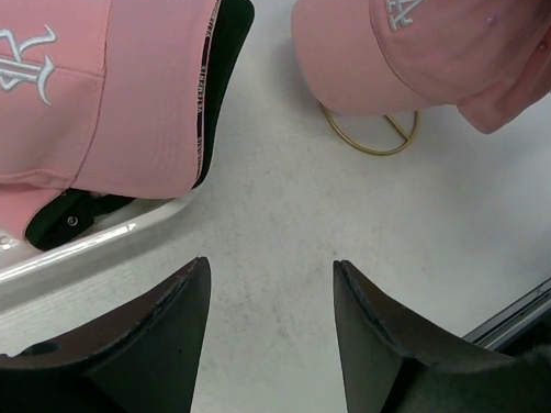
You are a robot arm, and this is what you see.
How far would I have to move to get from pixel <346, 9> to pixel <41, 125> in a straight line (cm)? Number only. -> 26.2
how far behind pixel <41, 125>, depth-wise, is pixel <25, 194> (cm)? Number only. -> 5.1
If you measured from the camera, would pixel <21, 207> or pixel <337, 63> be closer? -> pixel <21, 207>
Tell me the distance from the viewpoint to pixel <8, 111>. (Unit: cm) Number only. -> 26.4
